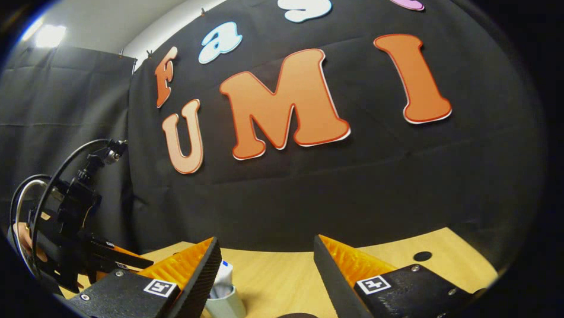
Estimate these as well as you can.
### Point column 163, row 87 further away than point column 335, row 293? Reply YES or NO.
YES

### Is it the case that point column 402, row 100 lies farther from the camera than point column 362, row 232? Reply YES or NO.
NO

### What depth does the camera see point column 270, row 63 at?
52.2 cm

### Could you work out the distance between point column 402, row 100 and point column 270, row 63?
40.2 cm

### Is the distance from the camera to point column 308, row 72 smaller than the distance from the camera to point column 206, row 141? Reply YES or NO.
YES

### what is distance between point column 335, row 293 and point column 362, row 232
45.1 cm

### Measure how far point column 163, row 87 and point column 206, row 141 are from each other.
51.6 cm

